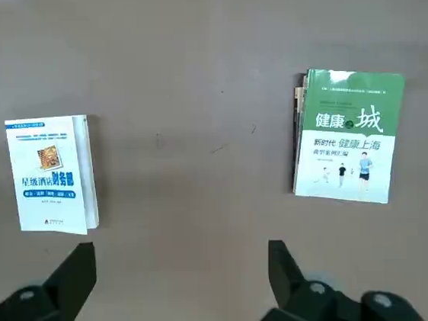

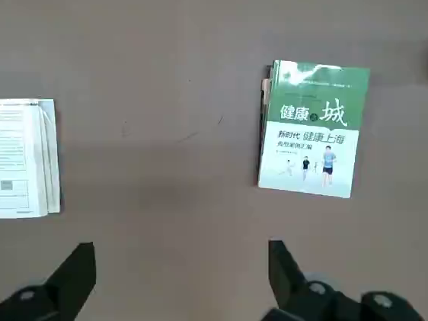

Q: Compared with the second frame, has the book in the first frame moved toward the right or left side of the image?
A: left
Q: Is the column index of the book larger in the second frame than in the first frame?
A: yes
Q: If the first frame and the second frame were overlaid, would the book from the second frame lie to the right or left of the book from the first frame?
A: right
